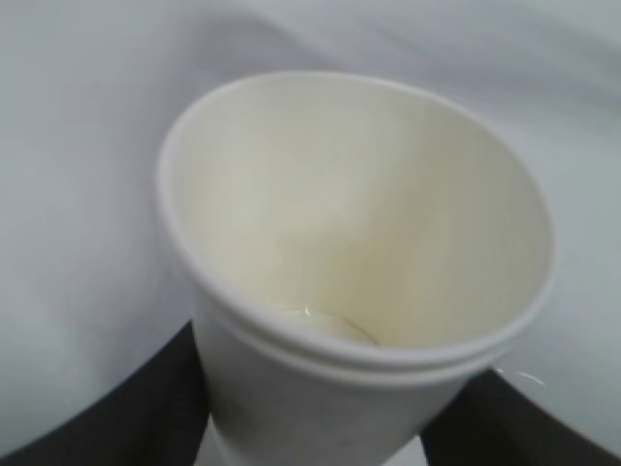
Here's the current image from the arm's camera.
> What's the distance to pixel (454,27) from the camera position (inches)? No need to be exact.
16 inches or so.
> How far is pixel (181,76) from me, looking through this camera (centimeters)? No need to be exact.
The depth is 29 centimeters.
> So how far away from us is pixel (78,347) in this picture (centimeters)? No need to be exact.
Looks like 17 centimeters.
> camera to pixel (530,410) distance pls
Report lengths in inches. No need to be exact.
Maybe 3 inches.
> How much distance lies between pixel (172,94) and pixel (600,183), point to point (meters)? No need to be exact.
The distance is about 0.25 meters.
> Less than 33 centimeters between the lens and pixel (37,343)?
Yes
